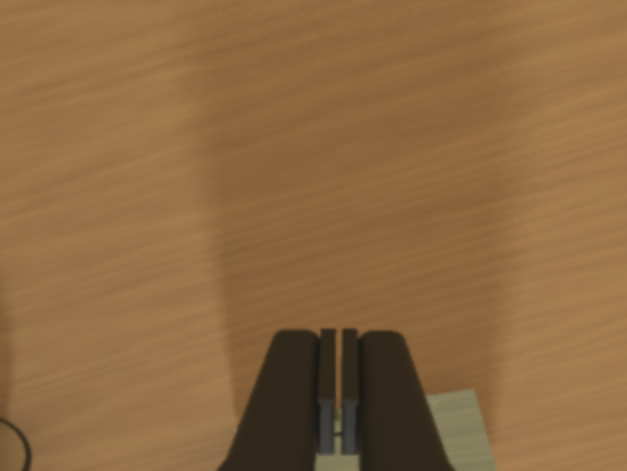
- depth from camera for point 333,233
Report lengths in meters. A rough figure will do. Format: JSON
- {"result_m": 0.23}
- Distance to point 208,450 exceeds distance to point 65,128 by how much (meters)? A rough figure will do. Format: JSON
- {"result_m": 0.05}
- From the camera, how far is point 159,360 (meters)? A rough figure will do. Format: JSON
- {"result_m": 0.25}
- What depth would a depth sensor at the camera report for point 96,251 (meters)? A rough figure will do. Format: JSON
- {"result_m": 0.23}
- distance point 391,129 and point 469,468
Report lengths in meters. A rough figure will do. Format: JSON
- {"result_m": 0.08}
